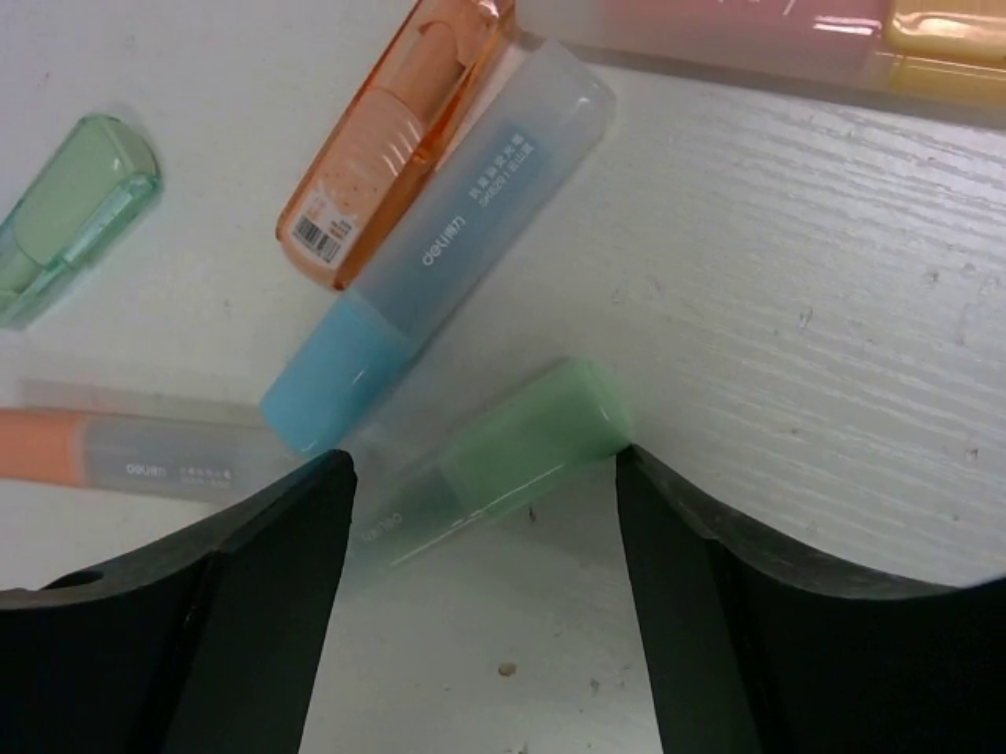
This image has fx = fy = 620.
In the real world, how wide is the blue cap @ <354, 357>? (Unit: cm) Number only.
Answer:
2.3
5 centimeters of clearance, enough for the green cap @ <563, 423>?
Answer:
yes
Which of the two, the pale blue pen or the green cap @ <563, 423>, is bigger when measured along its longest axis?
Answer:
pale blue pen
